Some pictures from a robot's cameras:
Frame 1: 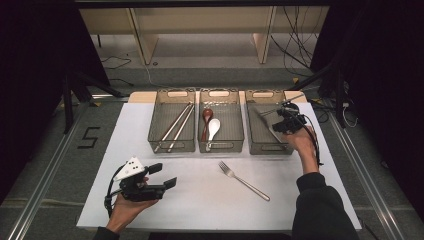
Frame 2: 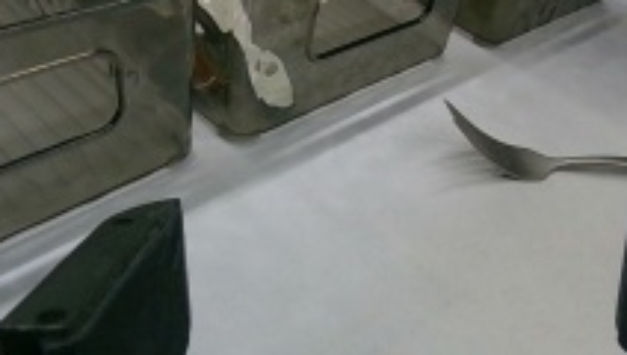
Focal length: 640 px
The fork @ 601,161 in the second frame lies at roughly 302 mm from the camera.
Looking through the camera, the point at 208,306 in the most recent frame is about 212 mm away.
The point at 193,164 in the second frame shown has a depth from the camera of 261 mm.
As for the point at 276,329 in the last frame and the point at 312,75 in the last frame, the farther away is the point at 312,75 in the last frame.
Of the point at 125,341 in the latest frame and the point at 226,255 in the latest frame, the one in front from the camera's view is the point at 125,341 in the latest frame.
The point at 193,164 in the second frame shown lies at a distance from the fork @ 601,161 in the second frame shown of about 191 mm.
